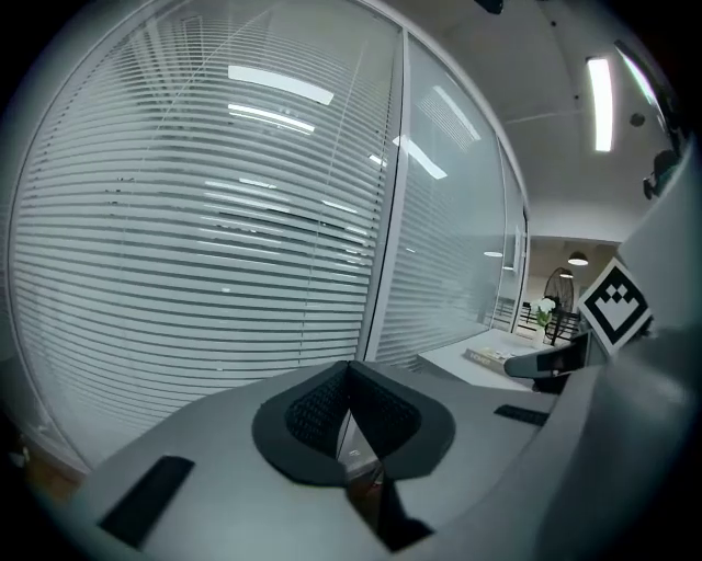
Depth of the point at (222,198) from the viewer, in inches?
About 8.3 in.
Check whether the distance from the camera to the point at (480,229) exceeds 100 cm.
No.
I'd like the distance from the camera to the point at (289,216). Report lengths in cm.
I'd estimate 27.3 cm.
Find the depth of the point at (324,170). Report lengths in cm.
I'd estimate 28.7 cm.
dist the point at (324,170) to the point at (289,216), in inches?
I get 4.6 in.
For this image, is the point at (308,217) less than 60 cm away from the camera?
Yes.
